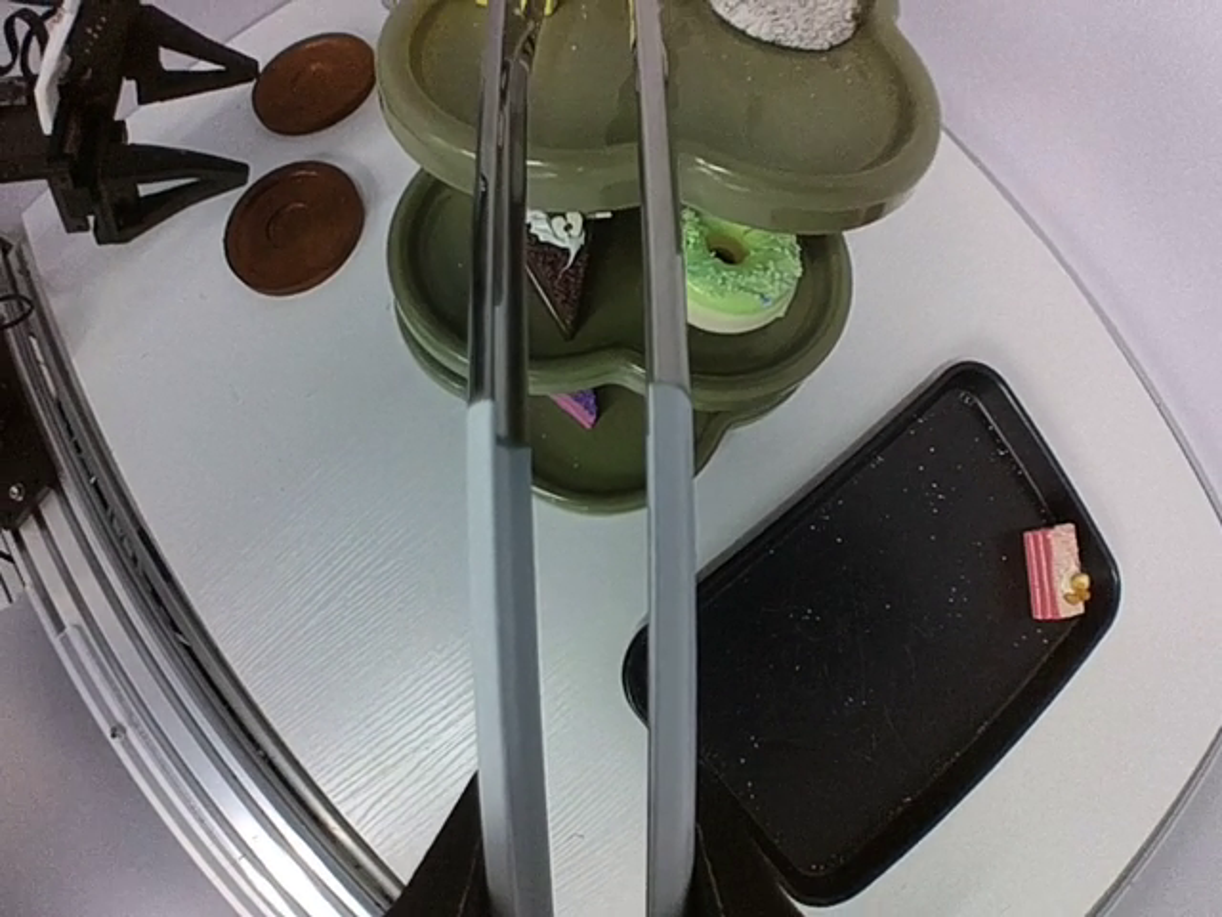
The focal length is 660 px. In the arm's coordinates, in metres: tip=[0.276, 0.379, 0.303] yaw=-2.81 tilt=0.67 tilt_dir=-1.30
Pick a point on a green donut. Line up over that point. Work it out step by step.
Green donut: at (741, 268)
Spot straight below the gripper: (569, 647)
Error right in the picture ≈ 0.071 m
Error up in the picture ≈ 0.162 m
Picture right, in the arm's axes = (cos(yaw), sin(yaw)) = (cos(-2.81), sin(-2.81)) = (-0.946, -0.326)
Picture up, in the arm's axes = (-sin(yaw), cos(yaw)) = (0.326, -0.946)
Move = error right × picture right + error up × picture up = 0.071 × (-0.946, -0.326) + 0.162 × (0.326, -0.946) = (-0.014, -0.176) m
Target = tip + move = (0.276, 0.379) + (-0.014, -0.176) = (0.262, 0.203) m
Length of the move = √((-0.014)² + (-0.176)²) = 0.177 m
Already lined up (within 0.02 m)? 0.177 ≥ 0.02, so no
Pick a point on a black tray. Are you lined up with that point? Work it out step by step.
Black tray: at (898, 669)
Spot straight below the gripper: (569, 647)
Error right in the picture ≈ 0.220 m
Error up in the picture ≈ -0.028 m
Picture right, in the arm's axes = (cos(yaw), sin(yaw)) = (cos(-2.81), sin(-2.81)) = (-0.946, -0.326)
Picture up, in the arm's axes = (-sin(yaw), cos(yaw)) = (0.326, -0.946)
Move = error right × picture right + error up × picture up = 0.220 × (-0.946, -0.326) + (-0.028) × (0.326, -0.946) = (-0.217, -0.045) m
Target = tip + move = (0.276, 0.379) + (-0.217, -0.045) = (0.059, 0.334) m
Length of the move = √((-0.217)² + (-0.045)²) = 0.222 m
Lined up (within 0.02 m)? 0.222 ≥ 0.02, so no
